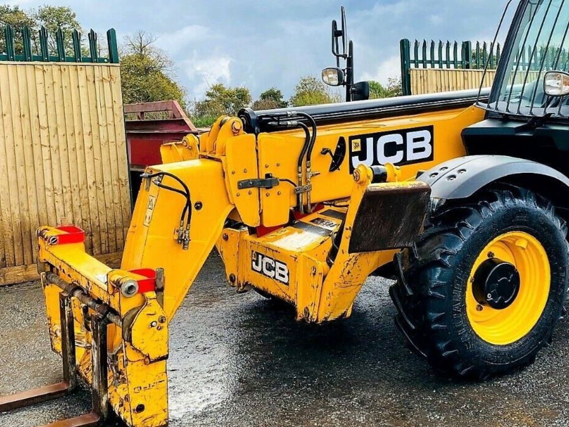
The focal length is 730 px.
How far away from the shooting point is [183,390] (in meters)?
4.40

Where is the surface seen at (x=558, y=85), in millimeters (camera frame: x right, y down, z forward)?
(1685, -787, 4408)

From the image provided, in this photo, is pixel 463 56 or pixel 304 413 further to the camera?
pixel 463 56

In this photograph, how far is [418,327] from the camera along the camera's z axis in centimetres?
408

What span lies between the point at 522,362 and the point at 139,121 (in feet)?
20.4

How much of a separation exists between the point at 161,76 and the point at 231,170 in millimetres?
16659

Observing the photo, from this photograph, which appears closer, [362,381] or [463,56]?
[362,381]

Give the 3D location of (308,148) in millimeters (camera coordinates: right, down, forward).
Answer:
(151, -411, 4628)

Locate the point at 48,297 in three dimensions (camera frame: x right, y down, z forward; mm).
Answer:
(-1461, 518, 4590)

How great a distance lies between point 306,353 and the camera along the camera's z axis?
4.94 meters

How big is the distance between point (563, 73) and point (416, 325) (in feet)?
5.92

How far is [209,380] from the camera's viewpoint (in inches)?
179

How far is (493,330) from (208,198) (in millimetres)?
1885

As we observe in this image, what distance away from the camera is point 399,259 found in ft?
13.5

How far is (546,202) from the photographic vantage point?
450 centimetres

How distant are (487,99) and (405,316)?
2.13 meters

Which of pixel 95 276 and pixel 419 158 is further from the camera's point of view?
pixel 419 158

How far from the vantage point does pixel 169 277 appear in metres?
4.18

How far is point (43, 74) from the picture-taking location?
24.4ft

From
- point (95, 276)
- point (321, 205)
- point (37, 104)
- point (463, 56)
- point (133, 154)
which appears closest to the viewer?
point (95, 276)

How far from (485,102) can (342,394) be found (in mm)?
2513

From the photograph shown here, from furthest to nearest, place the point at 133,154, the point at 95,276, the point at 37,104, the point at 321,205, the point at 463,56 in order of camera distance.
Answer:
1. the point at 463,56
2. the point at 133,154
3. the point at 37,104
4. the point at 321,205
5. the point at 95,276

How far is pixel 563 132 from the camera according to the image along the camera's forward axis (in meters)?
4.75
